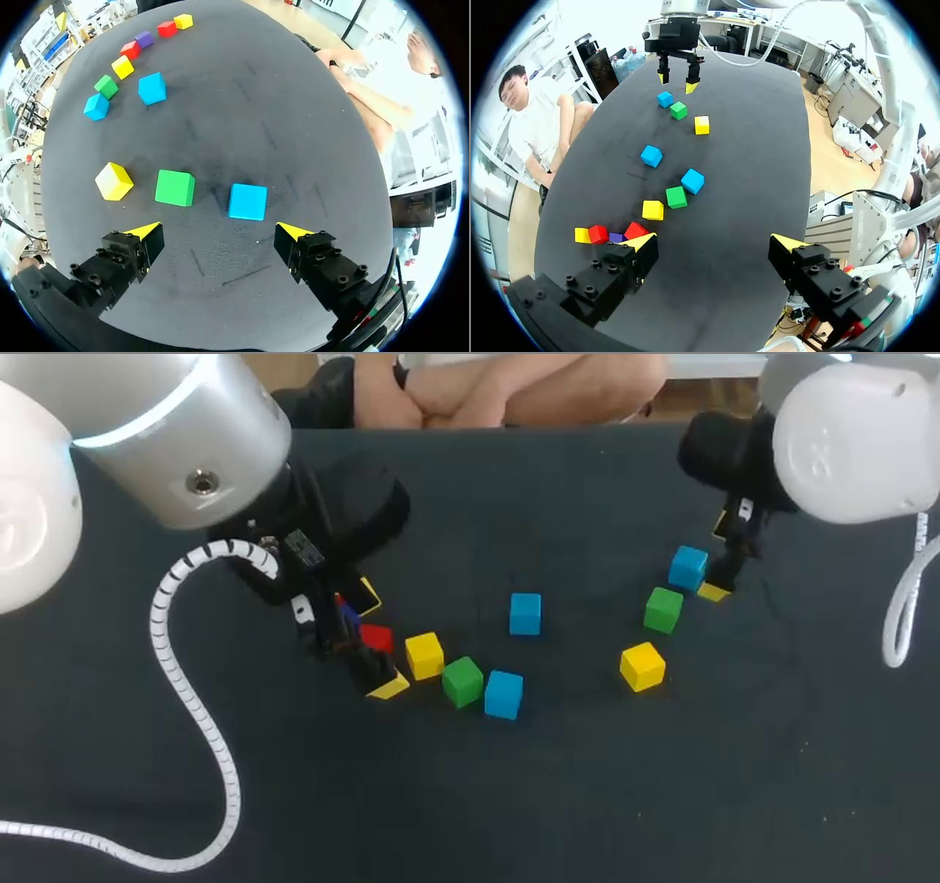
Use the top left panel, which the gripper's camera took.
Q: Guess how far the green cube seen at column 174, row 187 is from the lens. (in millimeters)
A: 131 mm, roughly.
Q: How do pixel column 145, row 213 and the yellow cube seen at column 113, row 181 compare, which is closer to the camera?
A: The yellow cube seen at column 113, row 181, I think.
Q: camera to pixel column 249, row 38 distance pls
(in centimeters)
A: Depth: 22.0 cm.
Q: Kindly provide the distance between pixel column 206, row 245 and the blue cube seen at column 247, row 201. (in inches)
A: Best guess: 2.7 in.
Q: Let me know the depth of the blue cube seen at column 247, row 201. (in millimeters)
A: I'd estimate 130 mm.
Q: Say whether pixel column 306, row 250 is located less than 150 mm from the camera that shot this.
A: yes
